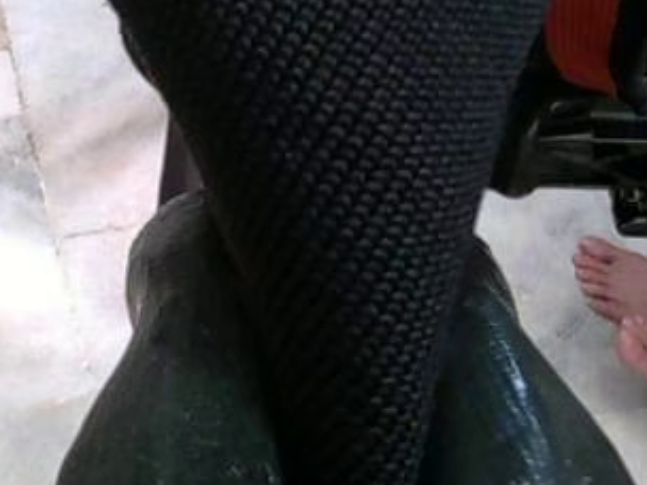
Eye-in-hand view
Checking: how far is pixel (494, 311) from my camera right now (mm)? About 69 millimeters
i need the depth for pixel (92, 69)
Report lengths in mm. About 1052 millimeters
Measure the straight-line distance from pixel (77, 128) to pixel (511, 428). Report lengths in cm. About 101.1 centimeters
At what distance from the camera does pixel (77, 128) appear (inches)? About 39.8 inches
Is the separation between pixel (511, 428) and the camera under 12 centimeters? Yes
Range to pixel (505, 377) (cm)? About 6.2 centimeters
